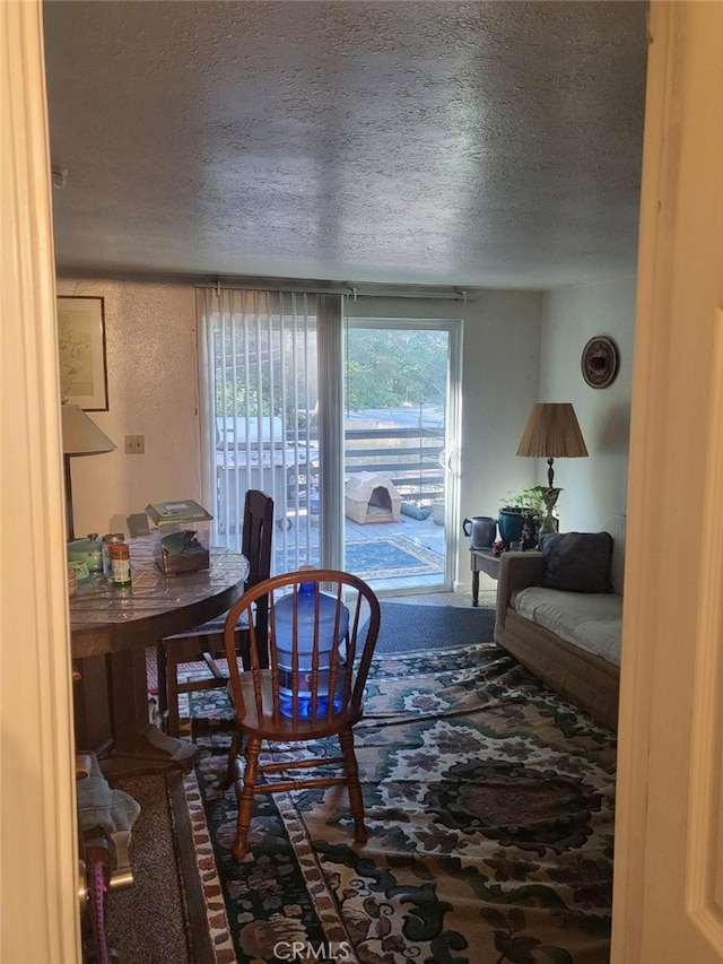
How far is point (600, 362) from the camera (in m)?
4.66
